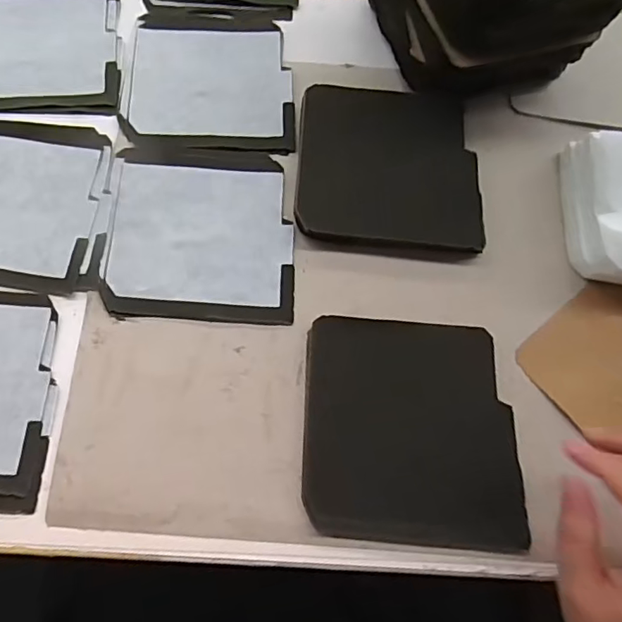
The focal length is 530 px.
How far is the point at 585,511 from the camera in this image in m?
0.325

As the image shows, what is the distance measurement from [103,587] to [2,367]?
0.801 ft

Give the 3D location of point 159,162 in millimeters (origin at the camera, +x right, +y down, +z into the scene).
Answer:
(-119, -116, 391)

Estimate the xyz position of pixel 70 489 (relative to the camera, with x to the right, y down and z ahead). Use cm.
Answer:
(-15.2, 11.0, 33.4)

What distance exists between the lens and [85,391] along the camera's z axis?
348mm

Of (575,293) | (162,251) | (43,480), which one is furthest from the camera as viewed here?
(575,293)

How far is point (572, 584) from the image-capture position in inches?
12.85

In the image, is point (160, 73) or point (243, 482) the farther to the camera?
point (160, 73)

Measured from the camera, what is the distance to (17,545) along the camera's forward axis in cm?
32.1

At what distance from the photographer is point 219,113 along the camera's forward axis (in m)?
0.408

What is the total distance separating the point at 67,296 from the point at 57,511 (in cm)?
13.7

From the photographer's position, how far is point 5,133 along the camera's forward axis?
0.383 m

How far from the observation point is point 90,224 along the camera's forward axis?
0.375 meters

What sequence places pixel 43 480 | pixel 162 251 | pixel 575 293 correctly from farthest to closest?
1. pixel 575 293
2. pixel 162 251
3. pixel 43 480

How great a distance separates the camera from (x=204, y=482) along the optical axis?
350 millimetres

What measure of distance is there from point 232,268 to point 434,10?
0.235 m

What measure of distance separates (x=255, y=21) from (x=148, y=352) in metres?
0.301

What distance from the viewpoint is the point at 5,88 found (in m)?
0.394

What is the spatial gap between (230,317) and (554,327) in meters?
0.234

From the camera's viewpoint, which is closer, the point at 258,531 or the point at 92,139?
the point at 258,531

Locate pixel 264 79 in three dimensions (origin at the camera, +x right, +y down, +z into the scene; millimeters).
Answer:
(-39, -194, 420)

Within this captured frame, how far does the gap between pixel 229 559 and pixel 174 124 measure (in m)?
0.310

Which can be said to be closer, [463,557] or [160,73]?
[463,557]
